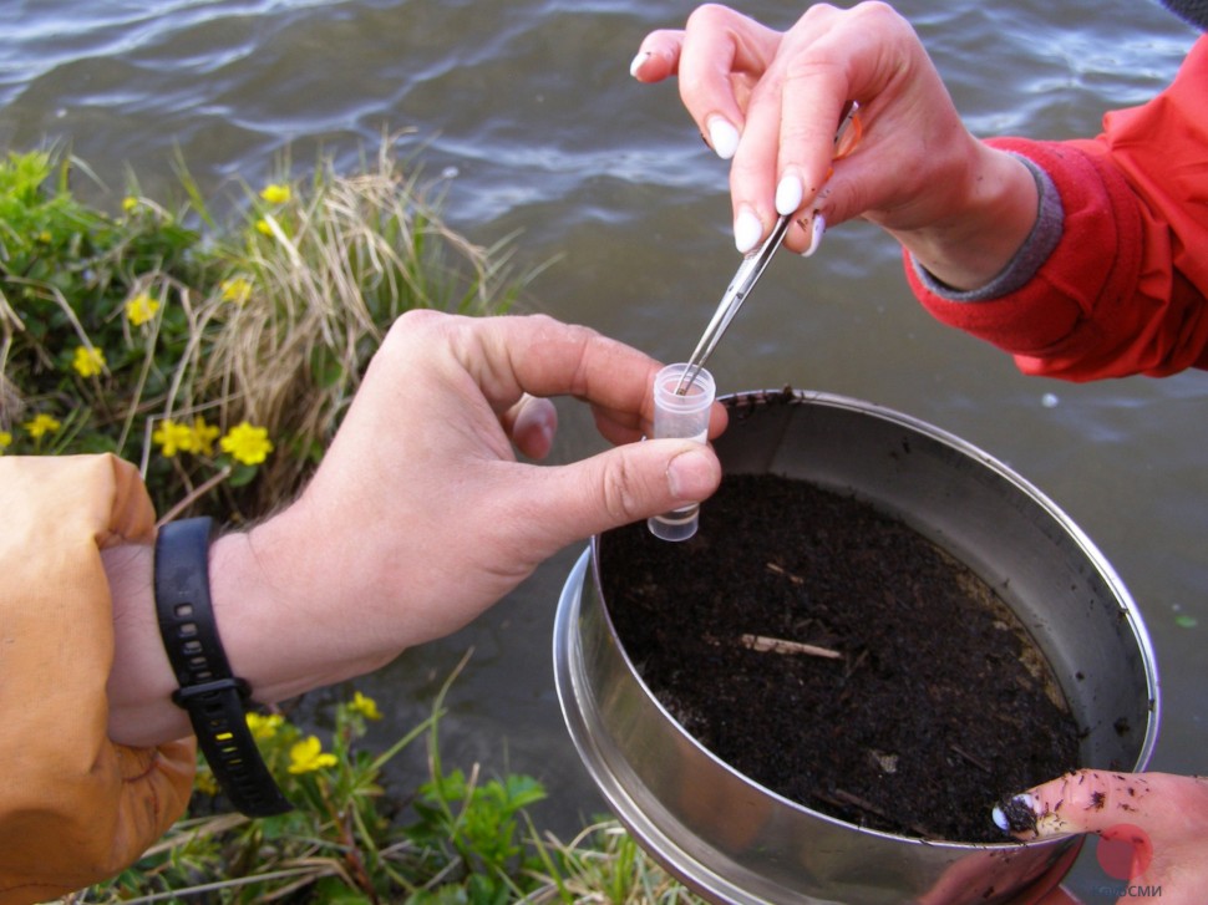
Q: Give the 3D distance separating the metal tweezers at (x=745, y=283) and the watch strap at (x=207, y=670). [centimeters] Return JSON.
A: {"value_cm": 17.0}
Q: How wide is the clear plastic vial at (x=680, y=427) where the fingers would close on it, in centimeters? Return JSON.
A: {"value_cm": 1.4}
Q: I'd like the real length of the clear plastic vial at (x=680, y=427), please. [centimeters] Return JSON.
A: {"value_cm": 4.6}
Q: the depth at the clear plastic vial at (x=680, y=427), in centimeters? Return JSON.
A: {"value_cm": 33.5}
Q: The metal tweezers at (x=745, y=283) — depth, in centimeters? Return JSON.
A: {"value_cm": 31.9}
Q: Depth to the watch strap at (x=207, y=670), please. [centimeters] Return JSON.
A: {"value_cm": 32.7}
